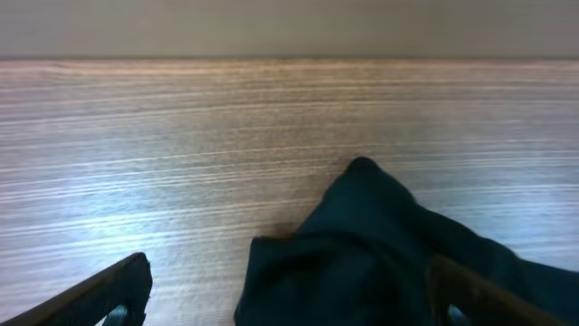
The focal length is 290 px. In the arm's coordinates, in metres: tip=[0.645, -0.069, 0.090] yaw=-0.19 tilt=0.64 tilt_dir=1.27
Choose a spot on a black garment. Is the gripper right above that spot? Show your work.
Black garment: pixel (335, 276)
Where the gripper would land: (276, 243)
Offset right in the image ≈ 0.036 m
Offset up in the image ≈ -0.019 m
Image right, in the arm's axes = (cos(yaw), sin(yaw)) = (cos(-0.19), sin(-0.19)) = (0.982, -0.189)
Image up, in the arm's axes = (-sin(yaw), cos(yaw)) = (0.189, 0.982)
Move = offset right × image right + offset up × image up = 0.036 × (0.982, -0.189) + (-0.019) × (0.189, 0.982) = (0.032, -0.025) m
Goal = tip + move = (0.645, -0.069) + (0.032, -0.025) = (0.677, -0.094) m
Distance to move = √(0.032² + (-0.025)²) = 0.041 m
Lined up (within 0.02 m)? 0.041 ≥ 0.02, so no
